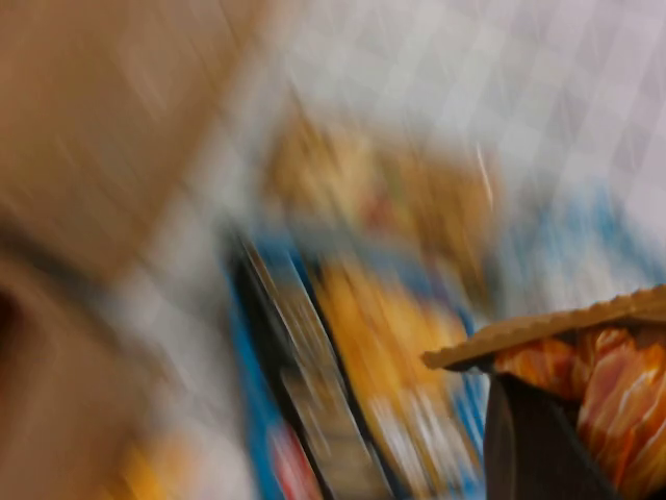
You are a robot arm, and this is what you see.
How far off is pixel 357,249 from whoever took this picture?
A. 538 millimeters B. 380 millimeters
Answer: B
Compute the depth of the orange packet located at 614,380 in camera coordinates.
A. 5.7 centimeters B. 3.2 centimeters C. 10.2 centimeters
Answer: C
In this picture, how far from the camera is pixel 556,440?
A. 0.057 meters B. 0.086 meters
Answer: B
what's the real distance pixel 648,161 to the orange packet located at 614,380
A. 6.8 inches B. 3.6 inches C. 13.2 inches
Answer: C
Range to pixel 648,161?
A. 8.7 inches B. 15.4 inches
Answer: B
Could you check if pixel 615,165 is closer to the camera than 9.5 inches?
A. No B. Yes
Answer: A
